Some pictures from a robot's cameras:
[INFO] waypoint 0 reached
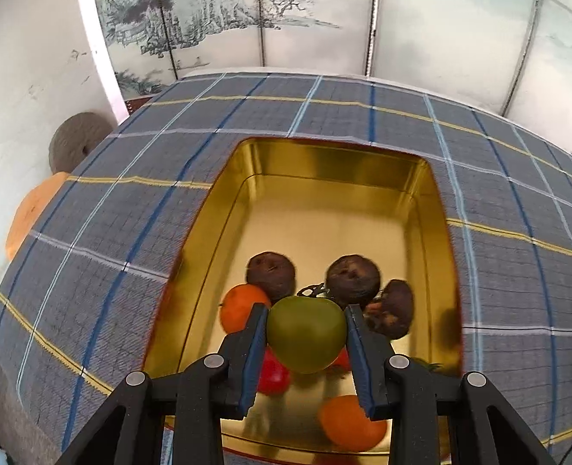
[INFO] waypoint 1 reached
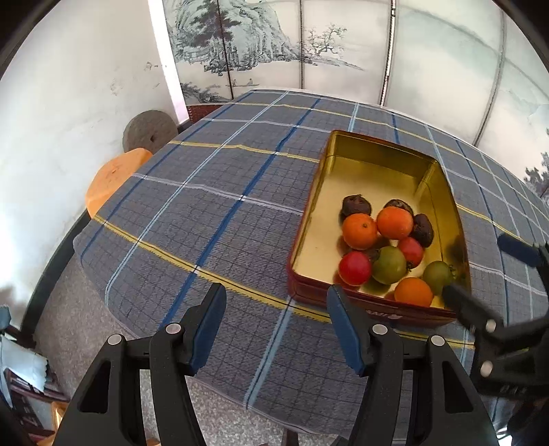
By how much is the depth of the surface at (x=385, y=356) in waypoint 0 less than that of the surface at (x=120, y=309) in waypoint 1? 10.3 centimetres
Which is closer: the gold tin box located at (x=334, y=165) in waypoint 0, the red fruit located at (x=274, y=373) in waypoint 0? The red fruit
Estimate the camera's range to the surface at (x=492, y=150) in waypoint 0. About 30.3 centimetres
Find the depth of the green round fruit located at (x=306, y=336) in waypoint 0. About 9.9 centimetres
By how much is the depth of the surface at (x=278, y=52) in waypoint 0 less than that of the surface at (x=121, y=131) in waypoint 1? 17.4 centimetres
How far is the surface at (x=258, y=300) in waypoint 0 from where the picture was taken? About 15.7 centimetres
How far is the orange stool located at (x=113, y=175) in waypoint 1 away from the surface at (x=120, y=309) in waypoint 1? About 71.1 centimetres
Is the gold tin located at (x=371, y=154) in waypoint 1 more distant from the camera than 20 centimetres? Yep
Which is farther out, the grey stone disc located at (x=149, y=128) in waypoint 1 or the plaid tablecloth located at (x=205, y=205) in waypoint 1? The grey stone disc
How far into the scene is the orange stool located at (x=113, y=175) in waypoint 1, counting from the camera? About 62.6 centimetres
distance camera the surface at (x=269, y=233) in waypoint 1 About 23.3 centimetres
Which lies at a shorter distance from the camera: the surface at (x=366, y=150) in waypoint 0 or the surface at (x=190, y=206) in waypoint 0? The surface at (x=366, y=150) in waypoint 0
